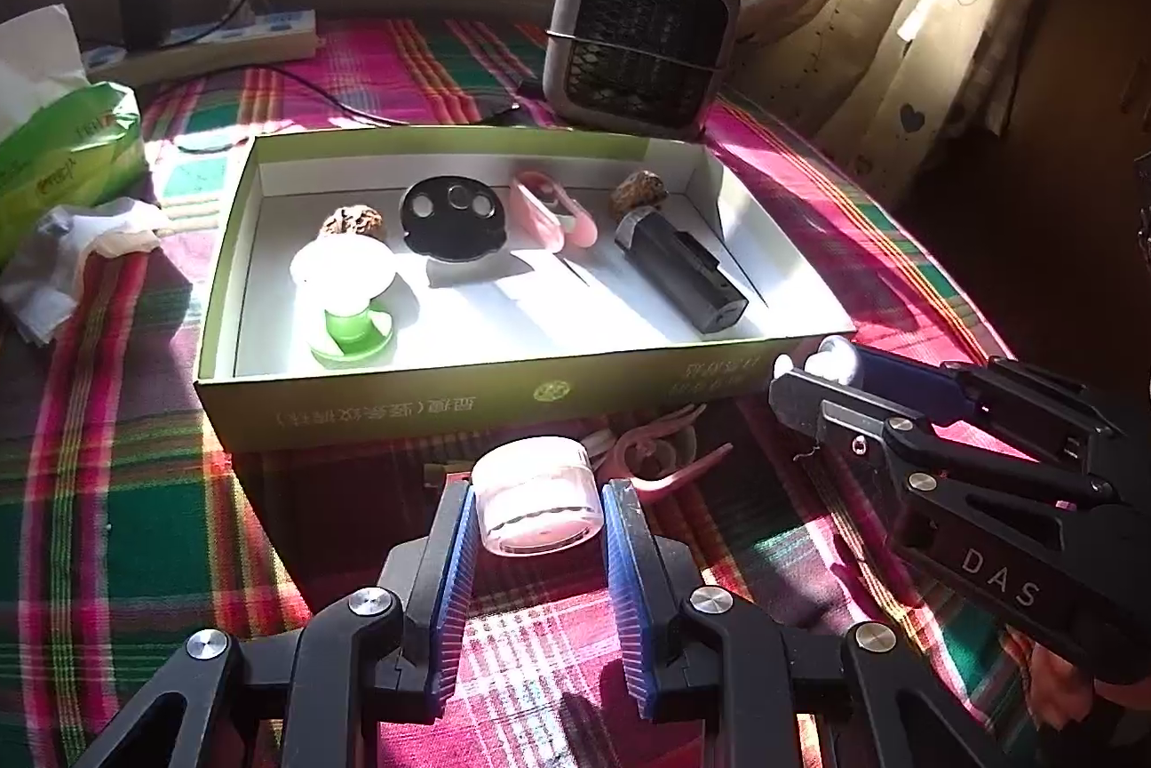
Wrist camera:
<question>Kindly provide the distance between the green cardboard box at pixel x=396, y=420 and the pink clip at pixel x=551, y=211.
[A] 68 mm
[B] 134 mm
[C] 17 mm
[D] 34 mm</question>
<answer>[B] 134 mm</answer>
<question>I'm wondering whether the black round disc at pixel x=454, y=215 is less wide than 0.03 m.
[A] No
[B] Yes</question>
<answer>[A] No</answer>
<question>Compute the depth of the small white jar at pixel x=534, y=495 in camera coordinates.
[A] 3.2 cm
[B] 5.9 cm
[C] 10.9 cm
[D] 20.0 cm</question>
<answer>[C] 10.9 cm</answer>
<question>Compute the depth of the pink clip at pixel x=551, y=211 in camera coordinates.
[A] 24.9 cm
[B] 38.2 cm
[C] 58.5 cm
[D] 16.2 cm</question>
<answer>[A] 24.9 cm</answer>
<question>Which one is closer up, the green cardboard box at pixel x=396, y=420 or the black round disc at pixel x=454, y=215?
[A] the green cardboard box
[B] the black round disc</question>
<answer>[A] the green cardboard box</answer>
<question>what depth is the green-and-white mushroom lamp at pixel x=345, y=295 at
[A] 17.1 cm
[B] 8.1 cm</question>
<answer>[A] 17.1 cm</answer>
